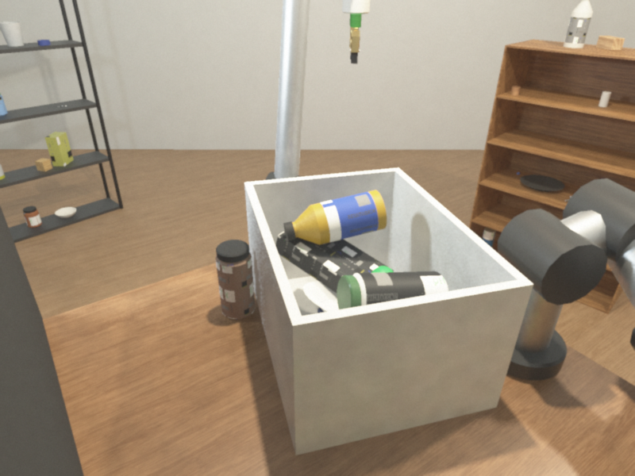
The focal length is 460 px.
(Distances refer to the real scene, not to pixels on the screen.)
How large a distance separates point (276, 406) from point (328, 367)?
17.6cm

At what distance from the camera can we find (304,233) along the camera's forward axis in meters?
0.74

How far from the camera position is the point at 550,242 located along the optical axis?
0.62m

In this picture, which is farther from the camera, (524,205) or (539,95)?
(524,205)

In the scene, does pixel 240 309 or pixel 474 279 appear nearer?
pixel 474 279

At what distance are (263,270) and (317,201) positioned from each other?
0.718 ft

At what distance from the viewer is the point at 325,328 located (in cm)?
50.0

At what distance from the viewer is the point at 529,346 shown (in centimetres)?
70.8

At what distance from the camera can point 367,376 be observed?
1.827 feet

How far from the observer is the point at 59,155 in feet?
7.65

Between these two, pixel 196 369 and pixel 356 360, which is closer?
pixel 356 360

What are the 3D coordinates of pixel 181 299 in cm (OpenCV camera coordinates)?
(-26.2, 11.9, 87.9)

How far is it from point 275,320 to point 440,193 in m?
2.41

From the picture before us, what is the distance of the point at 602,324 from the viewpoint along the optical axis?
1.79 meters

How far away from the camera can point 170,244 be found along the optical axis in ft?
7.49

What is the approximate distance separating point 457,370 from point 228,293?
39.8cm

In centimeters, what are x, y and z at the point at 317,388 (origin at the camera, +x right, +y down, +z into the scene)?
(0.0, 17.9, 54.4)
